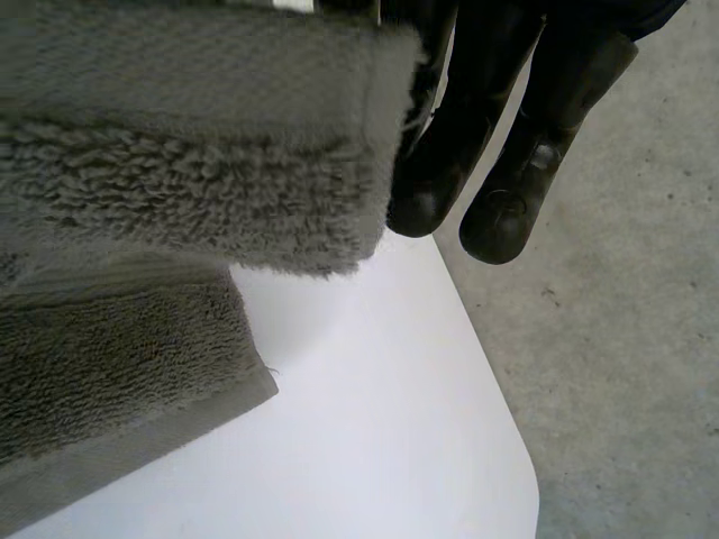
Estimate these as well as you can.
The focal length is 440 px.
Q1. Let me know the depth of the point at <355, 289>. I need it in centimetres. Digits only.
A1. 40.2

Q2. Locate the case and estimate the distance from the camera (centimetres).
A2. can't see any case

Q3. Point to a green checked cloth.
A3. not in frame

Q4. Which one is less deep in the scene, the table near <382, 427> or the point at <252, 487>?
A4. point at <252, 487>

